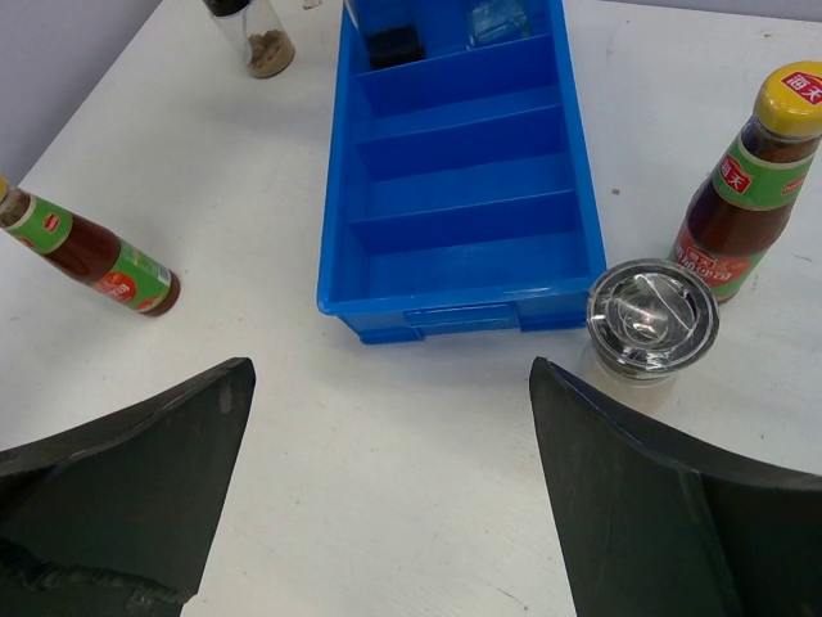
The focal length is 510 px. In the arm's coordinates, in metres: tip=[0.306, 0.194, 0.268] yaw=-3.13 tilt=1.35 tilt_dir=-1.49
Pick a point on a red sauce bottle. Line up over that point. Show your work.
Red sauce bottle: at (745, 180)
Going straight down, the gripper lands at: (494, 484)
Error right in the picture ≈ 0.154 m
Error up in the picture ≈ 0.125 m
Picture right, in the arm's axes = (cos(yaw), sin(yaw)) = (cos(-3.13), sin(-3.13)) = (-1.000, -0.012)
Picture up, in the arm's axes = (-sin(yaw), cos(yaw)) = (0.012, -1.000)
Move = error right × picture right + error up × picture up = 0.154 × (-1.000, -0.012) + 0.125 × (0.012, -1.000) = (-0.152, -0.127) m
Goal = tip + move = (0.306, 0.194) + (-0.152, -0.127) = (0.154, 0.067) m
Distance to move = √((-0.152)² + (-0.127)²) = 0.198 m
Lined up already (within 0.02 m)? 0.198 ≥ 0.02, so no
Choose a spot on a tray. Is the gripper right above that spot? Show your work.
Tray: at (450, 307)
Going straight down, the gripper lands at: (494, 484)
Error right in the picture ≈ -0.015 m
Error up in the picture ≈ 0.107 m
Picture right, in the arm's axes = (cos(yaw), sin(yaw)) = (cos(-3.13), sin(-3.13)) = (-1.000, -0.012)
Picture up, in the arm's axes = (-sin(yaw), cos(yaw)) = (0.012, -1.000)
Move = error right × picture right + error up × picture up = -0.015 × (-1.000, -0.012) + 0.107 × (0.012, -1.000) = (0.016, -0.107) m
Goal = tip + move = (0.306, 0.194) + (0.016, -0.107) = (0.322, 0.087) m
Distance to move = √(0.016² + (-0.107)²) = 0.108 m
Lined up (within 0.02 m)? 0.108 ≥ 0.02, so no
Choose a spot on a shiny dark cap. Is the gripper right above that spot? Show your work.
Shiny dark cap: at (651, 315)
Going straight down, the gripper lands at: (494, 484)
Error right in the picture ≈ 0.100 m
Error up in the picture ≈ 0.061 m
Picture right, in the arm's axes = (cos(yaw), sin(yaw)) = (cos(-3.13), sin(-3.13)) = (-1.000, -0.012)
Picture up, in the arm's axes = (-sin(yaw), cos(yaw)) = (0.012, -1.000)
Move = error right × picture right + error up × picture up = 0.100 × (-1.000, -0.012) + 0.061 × (0.012, -1.000) = (-0.099, -0.062) m
Goal = tip + move = (0.306, 0.194) + (-0.099, -0.062) = (0.207, 0.132) m
Distance to move = √((-0.099)² + (-0.062)²) = 0.117 m
Lined up (within 0.02 m)? 0.117 ≥ 0.02, so no
